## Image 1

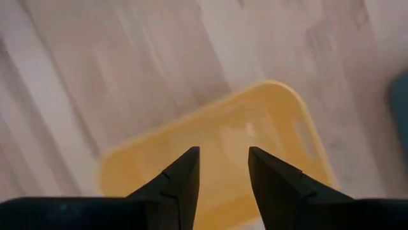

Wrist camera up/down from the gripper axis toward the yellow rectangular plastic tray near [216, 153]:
Down
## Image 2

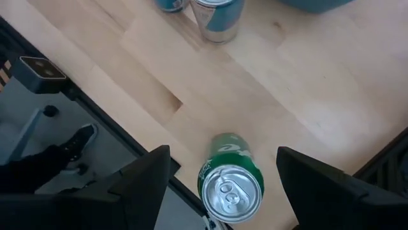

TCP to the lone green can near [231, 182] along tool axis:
2.1 inches
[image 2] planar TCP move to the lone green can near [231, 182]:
0.5 inches right and 2.4 inches down
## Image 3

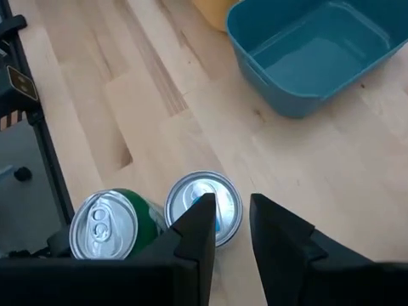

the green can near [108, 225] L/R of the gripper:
Left
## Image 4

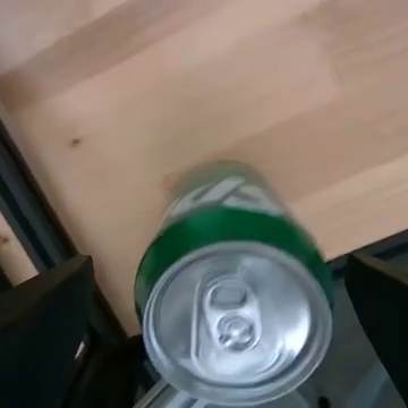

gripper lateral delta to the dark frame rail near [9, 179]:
4.5 inches left
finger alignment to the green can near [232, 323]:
0.2 inches right and 0.7 inches down
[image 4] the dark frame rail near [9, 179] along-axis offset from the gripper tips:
4.5 inches
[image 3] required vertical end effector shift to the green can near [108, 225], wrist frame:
2.4 inches down
